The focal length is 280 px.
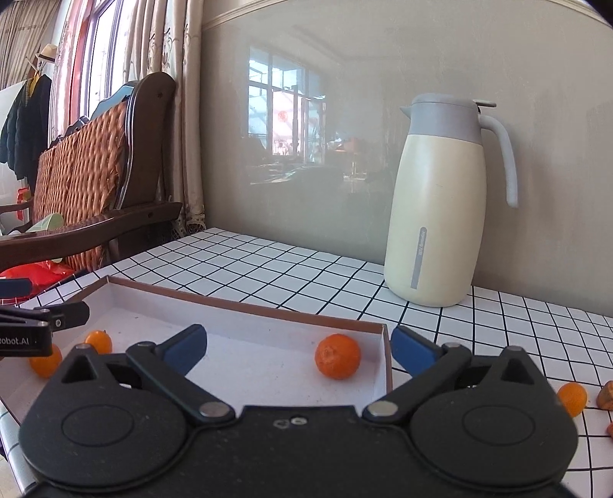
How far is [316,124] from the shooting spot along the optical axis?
1.620 ft

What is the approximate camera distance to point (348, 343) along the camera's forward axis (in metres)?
0.228

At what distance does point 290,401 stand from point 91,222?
1.704 ft

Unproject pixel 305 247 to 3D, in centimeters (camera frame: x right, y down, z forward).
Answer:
(1.2, -2.6, 58.6)

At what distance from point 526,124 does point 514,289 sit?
0.896 ft

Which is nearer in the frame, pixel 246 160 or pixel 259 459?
pixel 259 459

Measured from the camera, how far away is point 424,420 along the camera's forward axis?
0.050 metres

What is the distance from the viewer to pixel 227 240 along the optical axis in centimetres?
57.6

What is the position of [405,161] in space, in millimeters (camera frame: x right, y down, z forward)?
(134, -124, 329)

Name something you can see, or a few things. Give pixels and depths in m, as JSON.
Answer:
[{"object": "orange", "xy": [337, 356], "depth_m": 0.221}, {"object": "cream thermos jug", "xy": [440, 207], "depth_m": 0.301}]

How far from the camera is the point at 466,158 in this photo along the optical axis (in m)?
0.278

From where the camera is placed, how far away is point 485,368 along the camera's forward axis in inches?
2.85

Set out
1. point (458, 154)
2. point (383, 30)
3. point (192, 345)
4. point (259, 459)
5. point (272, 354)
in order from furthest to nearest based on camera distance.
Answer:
point (383, 30) > point (458, 154) > point (272, 354) > point (192, 345) > point (259, 459)

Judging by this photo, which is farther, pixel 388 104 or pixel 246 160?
pixel 246 160

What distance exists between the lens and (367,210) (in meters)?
0.495

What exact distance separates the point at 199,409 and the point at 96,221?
0.569m

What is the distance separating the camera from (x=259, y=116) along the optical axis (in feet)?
1.799

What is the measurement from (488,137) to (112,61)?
65.65 inches
